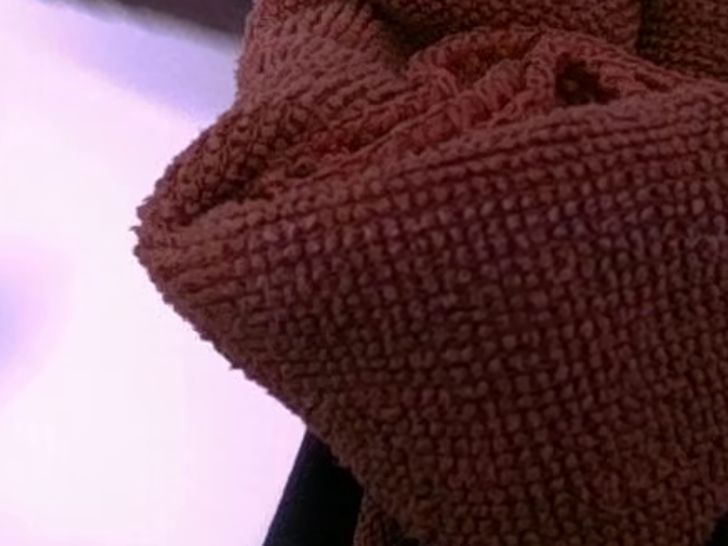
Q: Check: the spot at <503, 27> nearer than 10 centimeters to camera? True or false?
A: True.
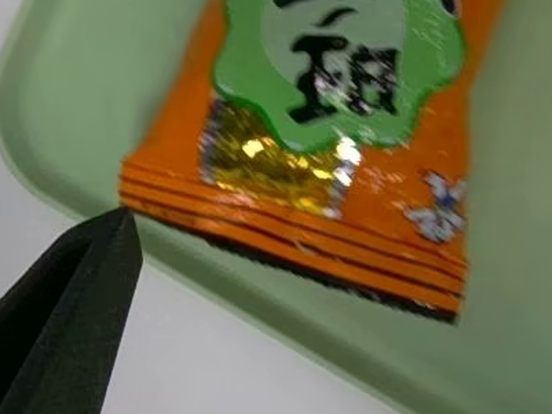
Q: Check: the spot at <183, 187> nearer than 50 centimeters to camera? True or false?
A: True.
